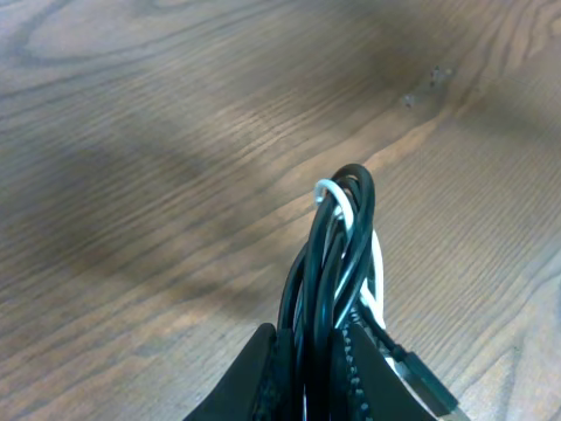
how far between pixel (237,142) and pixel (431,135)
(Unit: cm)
That's roughly 18.8cm.

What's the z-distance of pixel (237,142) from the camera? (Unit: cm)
The camera is 31.5cm from pixel (237,142).

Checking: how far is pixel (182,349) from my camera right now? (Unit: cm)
Maybe 25.7cm.

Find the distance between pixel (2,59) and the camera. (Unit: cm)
Looks like 29.9cm.

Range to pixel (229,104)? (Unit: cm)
Pixel (229,104) sits about 32.5cm away.

